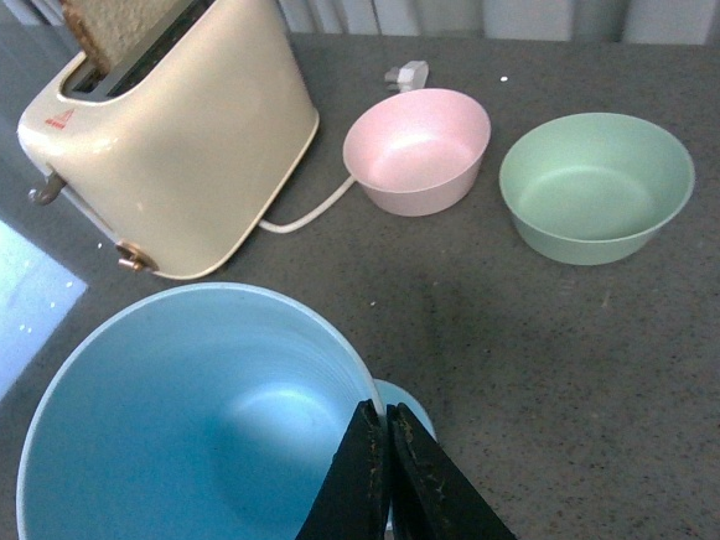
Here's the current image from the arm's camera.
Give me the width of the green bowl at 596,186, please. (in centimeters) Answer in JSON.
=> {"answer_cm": 11.9}
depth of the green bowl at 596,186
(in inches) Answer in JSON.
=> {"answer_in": 14.6}
